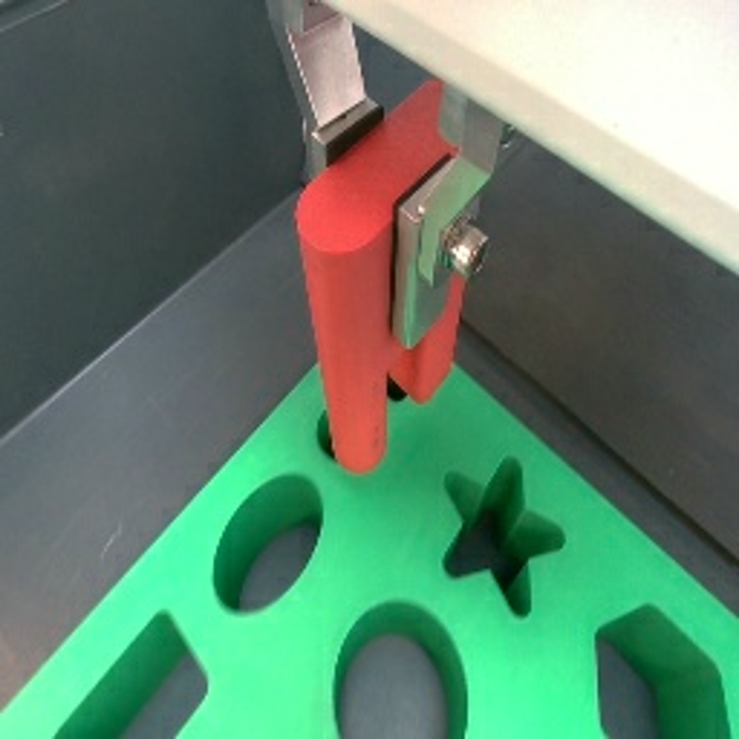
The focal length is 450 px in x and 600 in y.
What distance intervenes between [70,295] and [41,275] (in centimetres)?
1.8

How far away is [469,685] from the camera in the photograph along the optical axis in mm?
176

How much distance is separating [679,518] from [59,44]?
397mm

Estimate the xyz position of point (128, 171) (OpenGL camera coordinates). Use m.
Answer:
(-0.149, 0.095, -0.287)

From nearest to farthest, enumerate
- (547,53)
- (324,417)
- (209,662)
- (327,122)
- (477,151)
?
(547,53), (477,151), (327,122), (209,662), (324,417)

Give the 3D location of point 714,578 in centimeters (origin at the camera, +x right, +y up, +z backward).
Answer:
(19.1, -8.5, -24.2)

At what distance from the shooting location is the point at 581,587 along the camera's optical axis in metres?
0.192

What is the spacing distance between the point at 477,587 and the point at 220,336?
8.34 inches

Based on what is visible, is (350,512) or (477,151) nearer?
(477,151)

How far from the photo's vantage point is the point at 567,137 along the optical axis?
0.070 meters

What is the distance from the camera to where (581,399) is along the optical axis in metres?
0.275

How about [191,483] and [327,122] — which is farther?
[191,483]

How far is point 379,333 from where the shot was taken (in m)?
0.134

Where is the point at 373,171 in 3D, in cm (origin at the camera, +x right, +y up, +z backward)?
(0.3, 4.0, -12.1)

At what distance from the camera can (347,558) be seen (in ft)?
0.651

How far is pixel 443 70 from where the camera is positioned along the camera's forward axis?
81 millimetres

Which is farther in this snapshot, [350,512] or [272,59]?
[272,59]

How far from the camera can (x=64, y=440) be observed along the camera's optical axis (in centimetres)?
28.0

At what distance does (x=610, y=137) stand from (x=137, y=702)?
245 millimetres

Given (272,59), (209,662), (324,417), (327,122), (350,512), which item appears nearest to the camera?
(327,122)

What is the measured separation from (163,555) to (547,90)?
7.82 inches

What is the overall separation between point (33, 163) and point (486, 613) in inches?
11.56

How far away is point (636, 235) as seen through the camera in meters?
0.255
